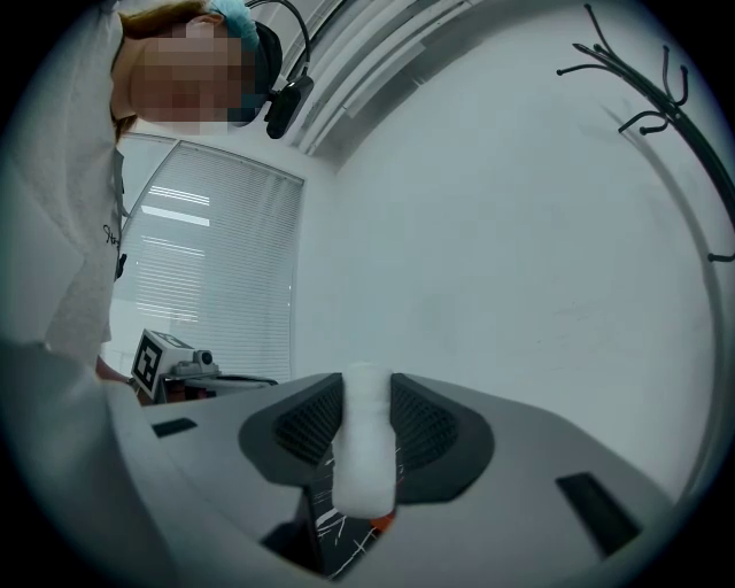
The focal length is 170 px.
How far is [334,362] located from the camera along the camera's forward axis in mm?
1032

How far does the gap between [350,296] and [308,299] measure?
269 millimetres

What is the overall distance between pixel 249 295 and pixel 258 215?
1.760 feet

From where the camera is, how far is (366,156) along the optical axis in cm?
113.4

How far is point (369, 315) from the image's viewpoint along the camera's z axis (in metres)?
0.887

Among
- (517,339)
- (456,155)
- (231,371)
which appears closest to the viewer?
(517,339)

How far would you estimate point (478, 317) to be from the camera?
0.490 meters

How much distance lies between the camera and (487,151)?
48.0 cm

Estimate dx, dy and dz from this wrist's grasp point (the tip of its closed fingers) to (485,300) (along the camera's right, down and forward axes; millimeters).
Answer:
(372, -19, 375)

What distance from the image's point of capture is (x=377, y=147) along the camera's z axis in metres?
1.045

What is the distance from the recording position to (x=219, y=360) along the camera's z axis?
2.244 ft

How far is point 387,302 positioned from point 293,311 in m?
0.562

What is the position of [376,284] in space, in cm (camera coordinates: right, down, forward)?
(3.9, -2.7, 88.2)

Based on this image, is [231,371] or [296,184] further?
[296,184]

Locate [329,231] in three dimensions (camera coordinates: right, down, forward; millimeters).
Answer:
(-302, -445, 1271)

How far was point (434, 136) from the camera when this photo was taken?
67.5 cm

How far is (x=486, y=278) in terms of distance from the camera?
485 millimetres

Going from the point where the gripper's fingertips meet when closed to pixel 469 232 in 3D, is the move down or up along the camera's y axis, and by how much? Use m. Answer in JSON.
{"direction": "up", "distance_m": 0.253}

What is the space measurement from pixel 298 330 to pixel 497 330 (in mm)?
958

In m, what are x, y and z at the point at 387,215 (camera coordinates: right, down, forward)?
(0.102, -0.396, 0.878)

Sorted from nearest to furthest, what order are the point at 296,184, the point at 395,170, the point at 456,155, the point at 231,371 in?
the point at 456,155 → the point at 231,371 → the point at 395,170 → the point at 296,184

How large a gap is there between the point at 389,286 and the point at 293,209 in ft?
3.013

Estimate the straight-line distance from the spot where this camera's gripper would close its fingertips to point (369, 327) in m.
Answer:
0.785

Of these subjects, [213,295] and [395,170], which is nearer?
[213,295]

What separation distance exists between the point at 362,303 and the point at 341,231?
60.8 cm

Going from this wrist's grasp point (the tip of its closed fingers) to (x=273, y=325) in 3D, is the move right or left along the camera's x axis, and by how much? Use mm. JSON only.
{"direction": "left", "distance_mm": 526}
